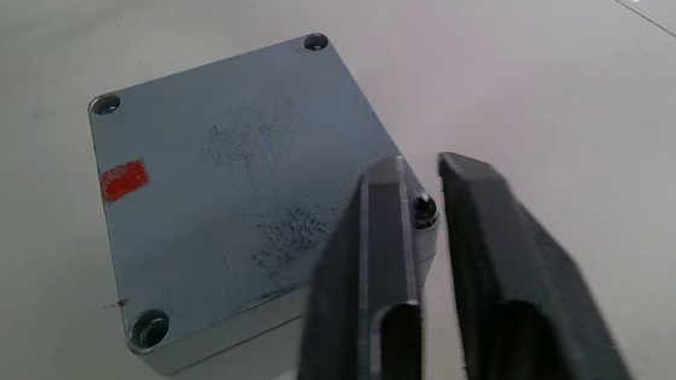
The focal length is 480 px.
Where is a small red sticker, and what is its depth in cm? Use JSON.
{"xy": [123, 180], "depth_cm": 11.6}
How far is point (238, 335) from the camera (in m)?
0.103
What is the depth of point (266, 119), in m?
0.129
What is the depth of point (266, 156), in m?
0.121
